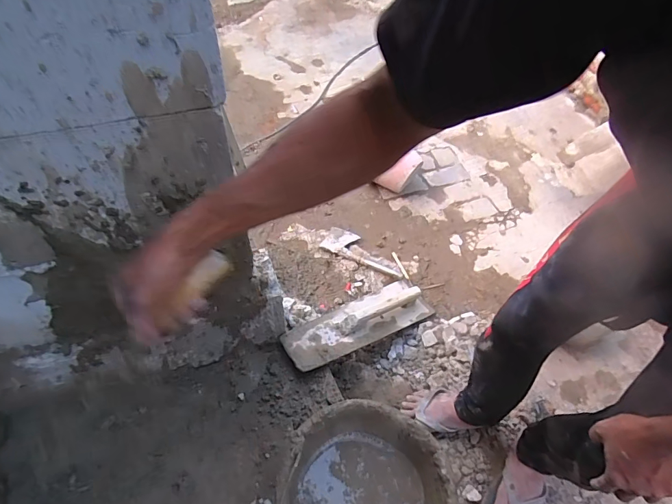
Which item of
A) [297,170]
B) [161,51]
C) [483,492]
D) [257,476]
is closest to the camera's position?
[297,170]

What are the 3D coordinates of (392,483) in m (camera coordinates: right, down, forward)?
(0.100, 0.409, 0.696)

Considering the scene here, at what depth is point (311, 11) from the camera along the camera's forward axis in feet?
7.619

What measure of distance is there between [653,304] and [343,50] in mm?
2050

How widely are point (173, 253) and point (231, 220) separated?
6.8cm

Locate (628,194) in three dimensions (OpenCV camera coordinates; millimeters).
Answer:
(367, -72, 479)

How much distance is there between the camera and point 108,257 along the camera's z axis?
61.1 cm

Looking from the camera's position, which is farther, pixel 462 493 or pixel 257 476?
pixel 462 493

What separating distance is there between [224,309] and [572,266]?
611 millimetres

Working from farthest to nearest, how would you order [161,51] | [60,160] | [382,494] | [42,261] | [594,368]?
[594,368]
[382,494]
[42,261]
[60,160]
[161,51]

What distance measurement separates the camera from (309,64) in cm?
205.2

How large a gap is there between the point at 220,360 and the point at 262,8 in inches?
87.94

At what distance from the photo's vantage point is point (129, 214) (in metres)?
0.574

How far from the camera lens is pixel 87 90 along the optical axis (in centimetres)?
43.9

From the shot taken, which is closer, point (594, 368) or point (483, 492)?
point (483, 492)

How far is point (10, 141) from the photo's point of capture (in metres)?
0.450

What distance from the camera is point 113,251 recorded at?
609 millimetres

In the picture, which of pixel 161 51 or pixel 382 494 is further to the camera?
pixel 382 494

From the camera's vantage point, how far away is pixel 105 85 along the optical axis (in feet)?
1.448

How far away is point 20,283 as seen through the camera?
1.942ft

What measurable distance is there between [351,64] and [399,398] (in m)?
1.669

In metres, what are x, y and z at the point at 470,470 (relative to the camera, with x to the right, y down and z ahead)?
(0.320, 0.520, 0.928)

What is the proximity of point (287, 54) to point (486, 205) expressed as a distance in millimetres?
1295
